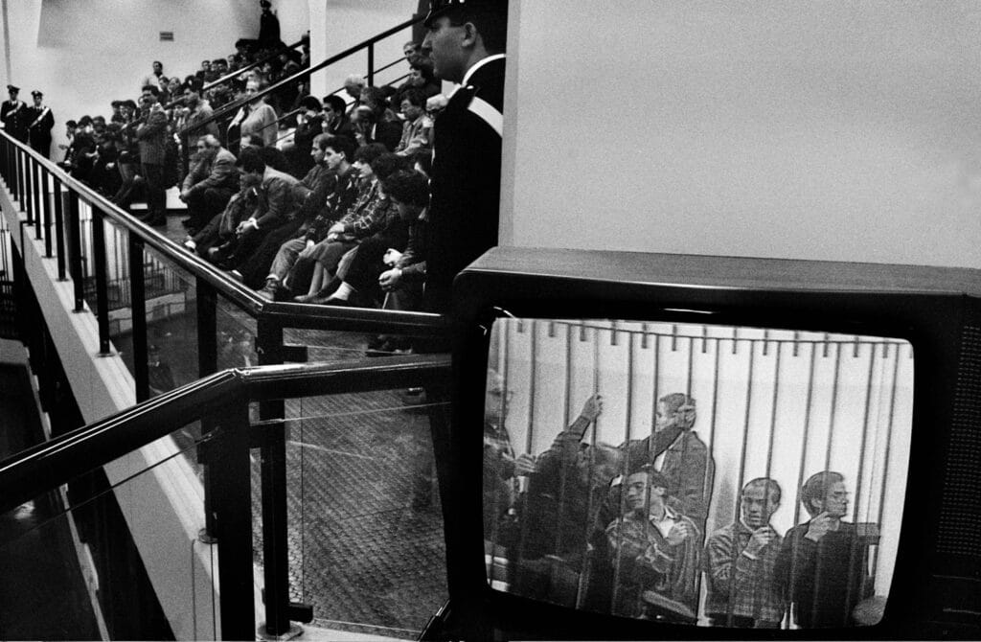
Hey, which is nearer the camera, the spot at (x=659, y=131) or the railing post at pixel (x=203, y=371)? the spot at (x=659, y=131)
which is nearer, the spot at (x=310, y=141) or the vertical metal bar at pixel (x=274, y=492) the vertical metal bar at pixel (x=274, y=492)
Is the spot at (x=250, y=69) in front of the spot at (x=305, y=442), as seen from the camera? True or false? false
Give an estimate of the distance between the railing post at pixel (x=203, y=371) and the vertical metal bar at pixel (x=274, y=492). roughly 1.64 m
